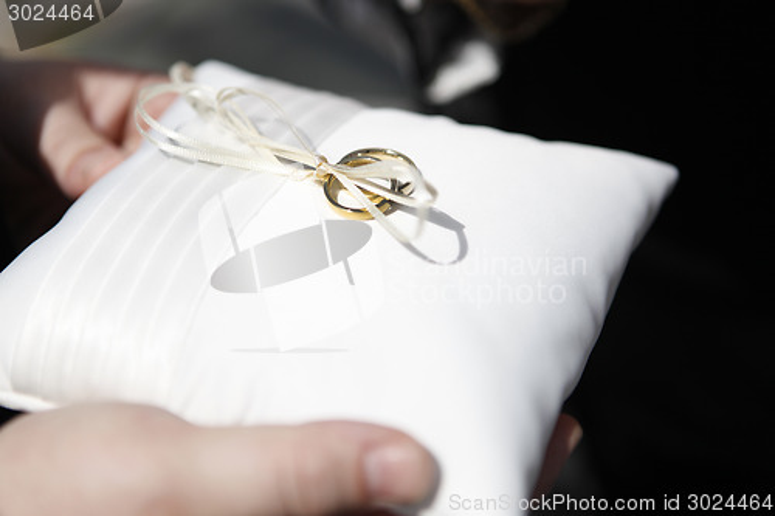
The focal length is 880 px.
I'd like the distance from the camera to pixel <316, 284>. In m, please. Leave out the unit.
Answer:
0.195
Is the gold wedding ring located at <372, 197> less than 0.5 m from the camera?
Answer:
Yes.
